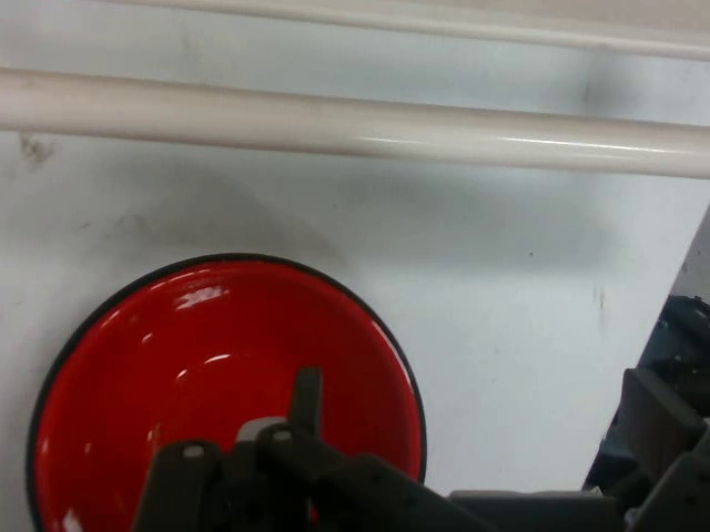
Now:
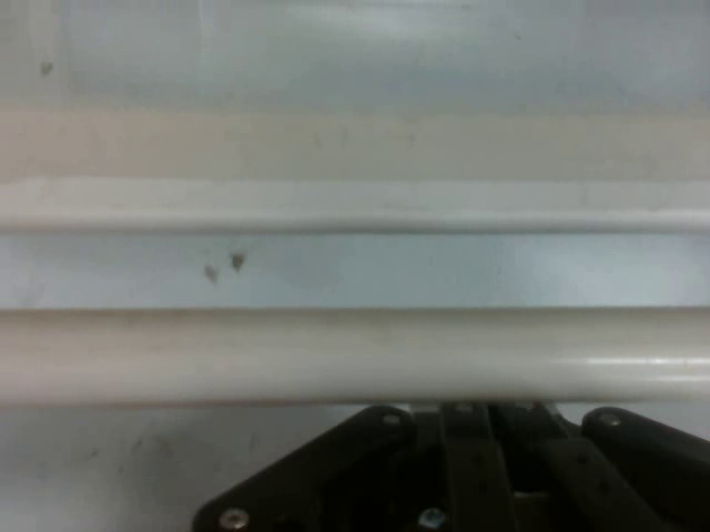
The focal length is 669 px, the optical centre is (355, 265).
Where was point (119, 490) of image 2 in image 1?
[106, 252]
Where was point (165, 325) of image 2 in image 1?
[168, 87]
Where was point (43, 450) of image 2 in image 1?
[45, 220]
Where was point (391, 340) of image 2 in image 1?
[317, 109]
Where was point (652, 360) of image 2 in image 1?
[479, 134]
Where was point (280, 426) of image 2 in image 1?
[230, 215]
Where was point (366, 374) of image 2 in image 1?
[300, 128]
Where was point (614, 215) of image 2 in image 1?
[451, 20]
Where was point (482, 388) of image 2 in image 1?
[373, 144]
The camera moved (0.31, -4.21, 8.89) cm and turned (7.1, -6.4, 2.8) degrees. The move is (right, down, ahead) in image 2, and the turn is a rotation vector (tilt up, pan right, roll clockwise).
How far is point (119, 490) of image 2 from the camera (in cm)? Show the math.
In image 1: (106, 252)
Lens distortion: small
With the camera's turn undone = (106, 252) rotated by (-7.1, 6.4, -2.8) degrees = (188, 344)
Shift in y = 344 − 490 = -146 px
Pixels from centre = 344 − 265 = 79 px
Depth = (focal length × move down − pixels from centre × move ahead) ÷ shift = (669 × (-4.21) − 79 × 8.89) ÷ (-146) = (-2816.49 − 702.31) ÷ (-146) = -3518.8 ÷ (-146) = 24.1 cm
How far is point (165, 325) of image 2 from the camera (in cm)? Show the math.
In image 1: (168, 87)
Lens distortion: small
With the camera's turn undone = (168, 87) rotated by (-7.1, 6.4, -2.8) degrees = (244, 184)
Shift in y = 184 − 325 = -141 px
Pixels from centre = 184 − 265 = -81 px
Depth = (focal length × move down − pixels from centre × move ahead) ÷ shift = (669 × (-4.21) − (-81) × 8.89) ÷ (-141) = (-2816.49 − (-720.09)) ÷ (-141) = -2096.4 ÷ (-141) = 14.9 cm
